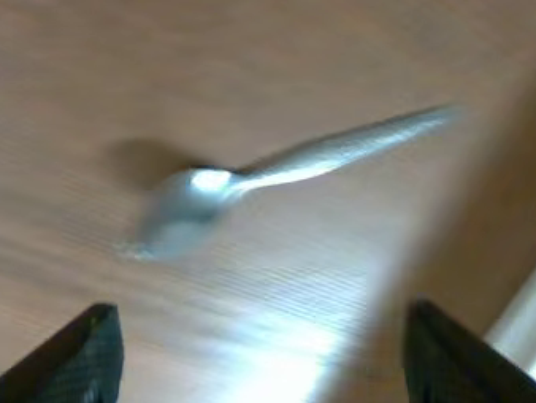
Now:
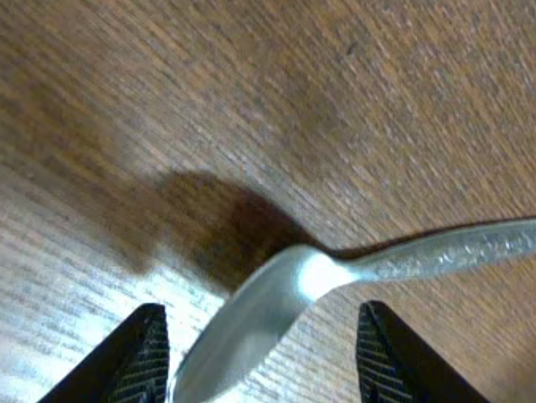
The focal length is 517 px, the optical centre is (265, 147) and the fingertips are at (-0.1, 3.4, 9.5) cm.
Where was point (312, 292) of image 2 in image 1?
[223, 197]
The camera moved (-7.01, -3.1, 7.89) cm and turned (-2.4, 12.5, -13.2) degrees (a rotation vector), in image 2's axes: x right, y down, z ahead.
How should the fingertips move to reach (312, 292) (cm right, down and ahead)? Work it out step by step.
In image 1: (223, 197)
Lens distortion: small
Corrected for the turn = (223, 197) rotated by (2.4, -12.5, 13.2) degrees = (98, 152)
Disparity in x = 98 - 312 = -214 px
Pixels from centre = 98 - 265 = -167 px
Depth = (focal length × move right - pixels from centre × move ahead) / disparity = (517 × (-7.01) - (-167) × 7.89) / (-214) = (-3624.17 - (-1317.63)) / (-214) = -2306.54 / (-214) = 10.8 cm
Right of the camera = (x - centre x) × depth / focal length = (312 - 265) × 10.8 / 517 = 1.0 cm
Down from the camera = (y - centre y) × depth / focal length = (292 - 147) × 10.8 / 517 = 3.0 cm
From the fingertips = (right, down, depth) - fingertips = (1.0, 3.0, 10.8) - (-0.1, 3.4, 9.5) = (1.1, -0.4, 1.3) cm
Between the fingers? maybe
